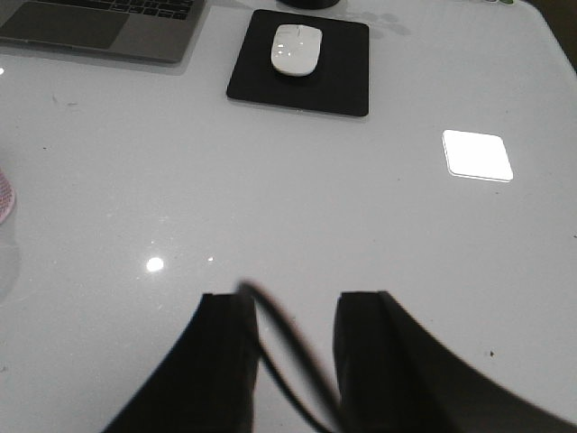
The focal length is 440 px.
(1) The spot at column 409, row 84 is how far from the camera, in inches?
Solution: 21.8 inches
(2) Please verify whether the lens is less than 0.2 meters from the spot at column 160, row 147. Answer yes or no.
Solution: no
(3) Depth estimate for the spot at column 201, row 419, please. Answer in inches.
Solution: 2.7 inches
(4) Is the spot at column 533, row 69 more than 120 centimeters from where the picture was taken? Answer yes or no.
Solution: no
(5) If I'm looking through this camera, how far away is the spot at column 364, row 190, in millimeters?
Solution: 433 millimeters
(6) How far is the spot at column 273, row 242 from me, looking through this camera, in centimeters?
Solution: 38.5 centimeters
